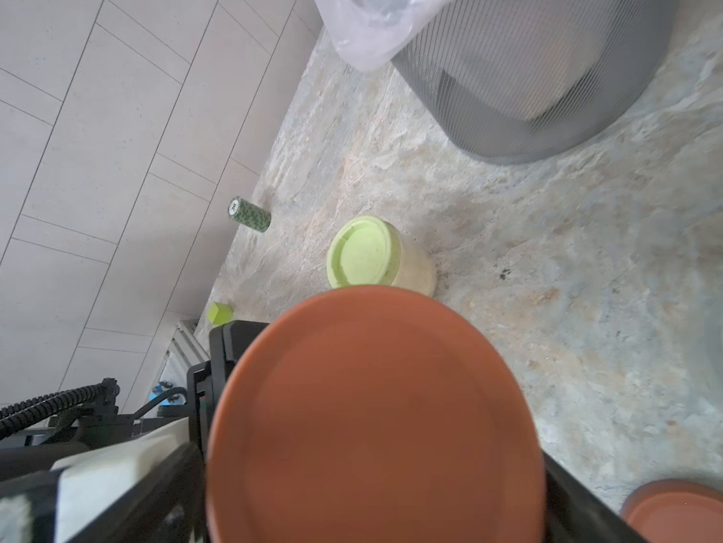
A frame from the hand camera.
Prompt: Please check if the fingers are aligned to the fitted lid seen at (x=362, y=259) within 2.6 cm.
Response: No

Prompt: tcp to the fitted lid seen at (x=362, y=259) along the approach axis, how far
Give it in centimeters. Round it.
Response: 23 cm

Prompt: Compute the distance along the gripper's forward axis from the finger tips to the red lid seen at (x=677, y=512). Give it in centimeters. Round it.
Response: 7 cm

Prompt: Please say whether the red lid seen at (x=677, y=512) lies to the right of the robot's hand.
Response: Yes

